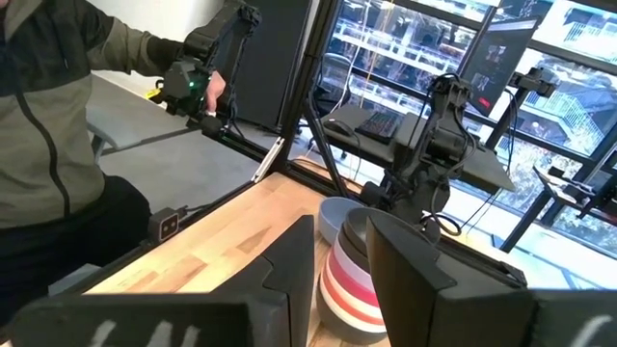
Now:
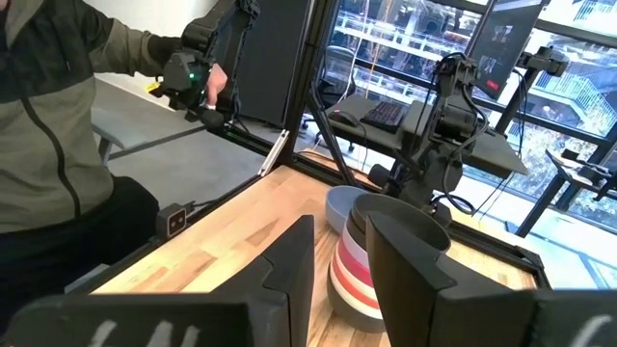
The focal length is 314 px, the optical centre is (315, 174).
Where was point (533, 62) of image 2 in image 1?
[524, 82]
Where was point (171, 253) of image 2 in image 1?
[162, 258]
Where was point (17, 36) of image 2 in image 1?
[16, 30]
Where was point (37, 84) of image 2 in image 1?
[32, 80]
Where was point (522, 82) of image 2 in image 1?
[512, 101]
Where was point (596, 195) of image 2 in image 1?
[579, 212]
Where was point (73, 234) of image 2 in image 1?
[61, 233]
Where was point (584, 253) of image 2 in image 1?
[566, 268]
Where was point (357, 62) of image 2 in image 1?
[353, 70]
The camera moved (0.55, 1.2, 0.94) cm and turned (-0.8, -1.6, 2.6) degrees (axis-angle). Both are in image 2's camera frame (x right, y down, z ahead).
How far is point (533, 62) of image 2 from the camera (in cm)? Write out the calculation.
Same point in image 1: (524, 82)
Lens distortion: small
With the camera's turn undone = (524, 82) rotated by (0.8, 1.6, -2.6) degrees = (533, 66)
Parallax in y = 66 − 62 = 4 px, too small to triangulate
Estimated depth ≈ 124.6 cm
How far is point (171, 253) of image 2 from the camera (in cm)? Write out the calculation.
Same point in image 1: (162, 258)
Lens distortion: small
With the camera's turn undone = (162, 258) rotated by (0.8, 1.6, -2.6) degrees = (177, 259)
Parallax in x = 177 − 171 = 6 px, too small to triangulate
Estimated depth ≈ 53.9 cm
